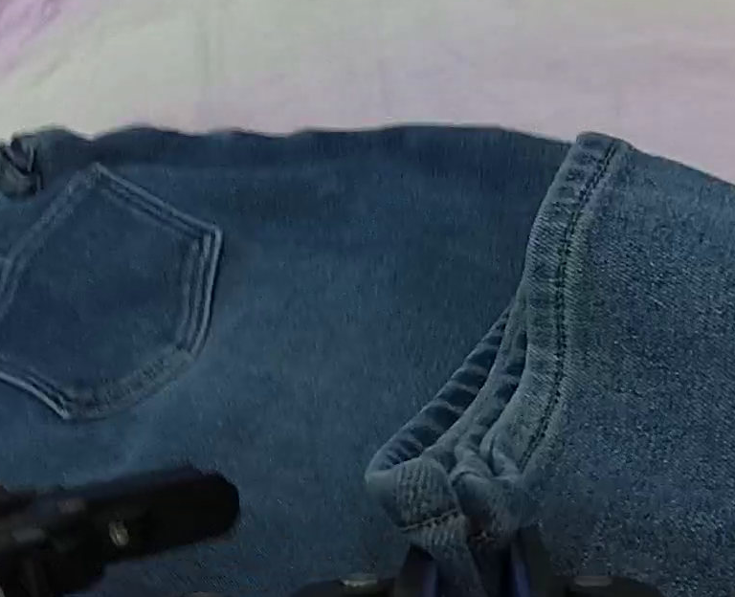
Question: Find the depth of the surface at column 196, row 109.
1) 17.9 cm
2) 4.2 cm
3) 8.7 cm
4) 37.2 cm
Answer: 4

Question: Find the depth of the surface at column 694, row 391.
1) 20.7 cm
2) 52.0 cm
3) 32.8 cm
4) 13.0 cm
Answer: 4

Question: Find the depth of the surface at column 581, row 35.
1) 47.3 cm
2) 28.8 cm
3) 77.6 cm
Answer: 2

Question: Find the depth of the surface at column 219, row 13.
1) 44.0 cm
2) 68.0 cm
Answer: 1

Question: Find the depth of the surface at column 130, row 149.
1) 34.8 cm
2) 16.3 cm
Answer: 1

